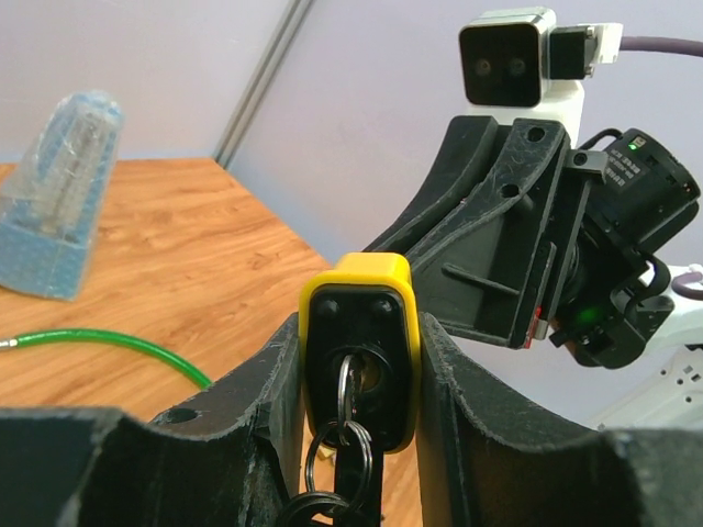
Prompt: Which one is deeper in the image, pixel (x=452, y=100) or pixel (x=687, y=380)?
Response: pixel (x=452, y=100)

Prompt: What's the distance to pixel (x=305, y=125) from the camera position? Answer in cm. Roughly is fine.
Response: 92

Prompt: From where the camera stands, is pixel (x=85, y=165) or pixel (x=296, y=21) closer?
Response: pixel (x=85, y=165)

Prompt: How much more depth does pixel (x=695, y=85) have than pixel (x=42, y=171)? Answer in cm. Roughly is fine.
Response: 19

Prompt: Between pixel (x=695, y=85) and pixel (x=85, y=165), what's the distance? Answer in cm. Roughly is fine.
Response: 78

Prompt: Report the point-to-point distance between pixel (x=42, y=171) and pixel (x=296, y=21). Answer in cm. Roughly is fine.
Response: 58

